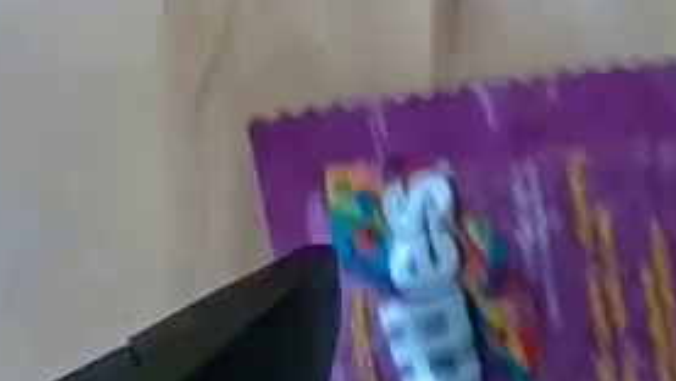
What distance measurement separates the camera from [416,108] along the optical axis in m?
0.125

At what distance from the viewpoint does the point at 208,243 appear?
0.135 m

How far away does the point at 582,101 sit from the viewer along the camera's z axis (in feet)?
0.398

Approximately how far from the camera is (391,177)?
4.85 inches

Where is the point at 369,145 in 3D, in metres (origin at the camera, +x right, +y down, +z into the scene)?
(0.005, -0.007, 0.126)

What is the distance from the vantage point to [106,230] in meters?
0.138

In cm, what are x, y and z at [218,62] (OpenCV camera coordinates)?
(-1.8, -2.1, 13.4)

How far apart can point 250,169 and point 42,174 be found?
0.033 meters

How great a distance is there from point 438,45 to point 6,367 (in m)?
0.086

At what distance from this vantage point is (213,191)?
0.135 metres

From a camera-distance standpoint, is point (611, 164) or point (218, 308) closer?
point (218, 308)

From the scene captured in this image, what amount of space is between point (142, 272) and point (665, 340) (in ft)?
0.276

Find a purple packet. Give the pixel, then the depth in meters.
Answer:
(521,311), 0.119 meters

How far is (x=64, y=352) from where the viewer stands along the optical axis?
0.140 metres

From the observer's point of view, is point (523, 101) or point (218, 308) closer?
point (218, 308)

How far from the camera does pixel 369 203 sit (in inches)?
4.86

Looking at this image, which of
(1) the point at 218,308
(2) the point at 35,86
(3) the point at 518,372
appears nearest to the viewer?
(1) the point at 218,308
